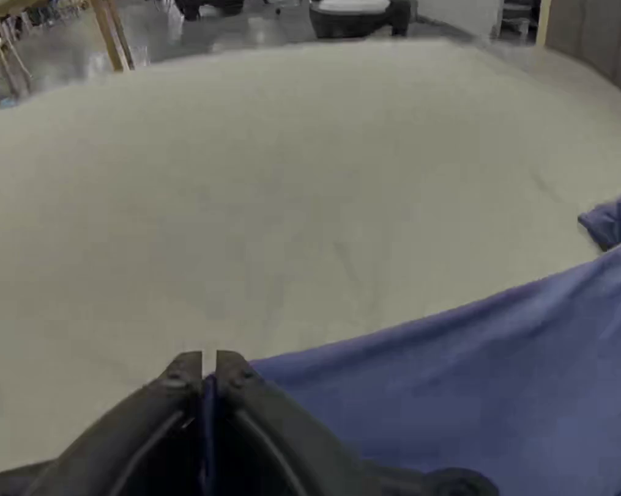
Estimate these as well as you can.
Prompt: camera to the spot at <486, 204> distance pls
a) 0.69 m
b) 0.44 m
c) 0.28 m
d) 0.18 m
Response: b) 0.44 m

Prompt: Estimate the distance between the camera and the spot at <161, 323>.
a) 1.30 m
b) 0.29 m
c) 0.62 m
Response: b) 0.29 m

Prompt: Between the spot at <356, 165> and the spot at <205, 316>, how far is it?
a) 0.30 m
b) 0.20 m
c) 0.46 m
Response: a) 0.30 m

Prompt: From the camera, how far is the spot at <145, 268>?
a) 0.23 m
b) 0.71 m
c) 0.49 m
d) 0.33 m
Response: d) 0.33 m

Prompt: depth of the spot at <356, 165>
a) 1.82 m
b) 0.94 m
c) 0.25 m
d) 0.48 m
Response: d) 0.48 m

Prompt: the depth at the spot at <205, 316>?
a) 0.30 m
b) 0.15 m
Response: a) 0.30 m

